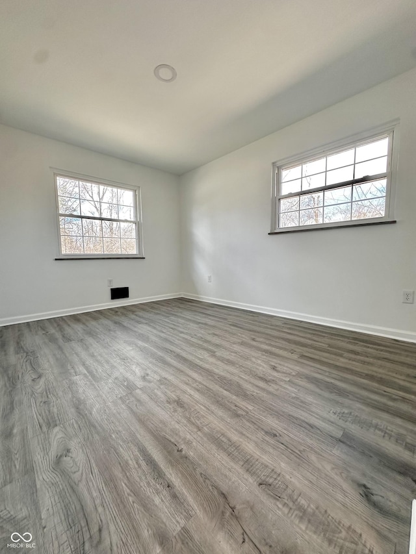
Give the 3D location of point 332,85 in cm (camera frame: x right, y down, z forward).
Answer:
(128, -198, 218)

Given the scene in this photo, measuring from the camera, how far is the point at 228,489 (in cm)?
79

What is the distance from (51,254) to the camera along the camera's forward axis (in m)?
3.21

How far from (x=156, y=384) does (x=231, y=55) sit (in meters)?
2.77

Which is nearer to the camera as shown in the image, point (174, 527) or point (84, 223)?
point (174, 527)

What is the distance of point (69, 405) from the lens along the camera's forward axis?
4.18 ft

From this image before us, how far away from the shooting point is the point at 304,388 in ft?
4.65

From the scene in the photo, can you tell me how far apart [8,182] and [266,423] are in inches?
158

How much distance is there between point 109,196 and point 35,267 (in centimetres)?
166

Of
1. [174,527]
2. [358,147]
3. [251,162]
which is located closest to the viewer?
[174,527]

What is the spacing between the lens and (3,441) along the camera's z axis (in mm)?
1018

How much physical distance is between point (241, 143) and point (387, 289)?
2850 millimetres

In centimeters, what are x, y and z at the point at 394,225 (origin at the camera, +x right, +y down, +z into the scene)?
(193, -54, 219)

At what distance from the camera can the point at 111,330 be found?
2605mm

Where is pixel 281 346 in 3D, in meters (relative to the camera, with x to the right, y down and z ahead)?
(0.72, 0.69, 2.09)

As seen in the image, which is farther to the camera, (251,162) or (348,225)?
(251,162)

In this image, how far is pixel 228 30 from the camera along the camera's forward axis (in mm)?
1655

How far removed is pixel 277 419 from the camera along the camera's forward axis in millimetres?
1153

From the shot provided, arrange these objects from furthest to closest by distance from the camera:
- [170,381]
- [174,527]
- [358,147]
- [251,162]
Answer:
[251,162], [358,147], [170,381], [174,527]

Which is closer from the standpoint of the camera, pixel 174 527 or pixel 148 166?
pixel 174 527

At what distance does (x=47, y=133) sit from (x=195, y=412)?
13.1ft

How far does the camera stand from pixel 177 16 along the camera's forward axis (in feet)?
5.11

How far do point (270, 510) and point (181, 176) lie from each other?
4.99m
